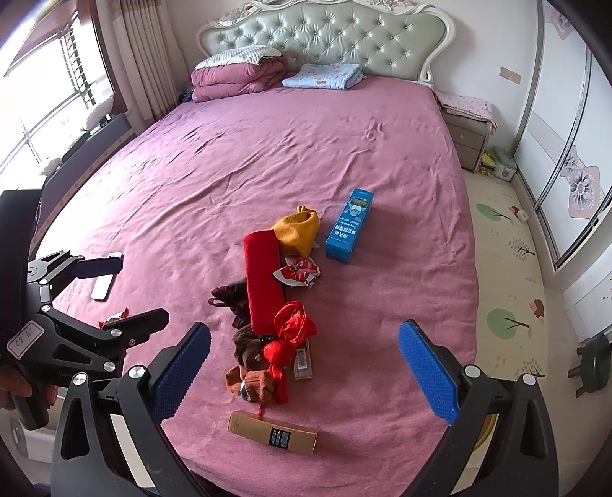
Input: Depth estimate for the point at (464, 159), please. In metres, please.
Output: 1.350 m
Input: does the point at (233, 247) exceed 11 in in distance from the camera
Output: Yes
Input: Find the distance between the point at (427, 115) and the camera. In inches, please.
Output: 34.0 in
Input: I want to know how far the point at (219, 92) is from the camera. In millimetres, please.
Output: 1305 mm
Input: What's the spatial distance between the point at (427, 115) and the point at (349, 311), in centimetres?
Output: 103.6 cm
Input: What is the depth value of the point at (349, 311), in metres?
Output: 0.389 m
